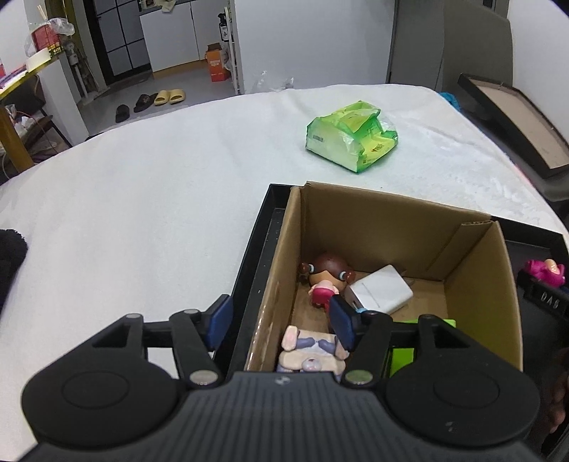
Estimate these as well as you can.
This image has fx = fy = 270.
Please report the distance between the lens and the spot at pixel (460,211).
14.7 cm
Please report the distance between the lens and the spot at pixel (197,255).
25.7 cm
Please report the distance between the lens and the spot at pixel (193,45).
182.1 cm
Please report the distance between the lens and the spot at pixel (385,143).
34.8 cm
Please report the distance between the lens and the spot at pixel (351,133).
30.5 cm
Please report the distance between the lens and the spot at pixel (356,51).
117.9 cm
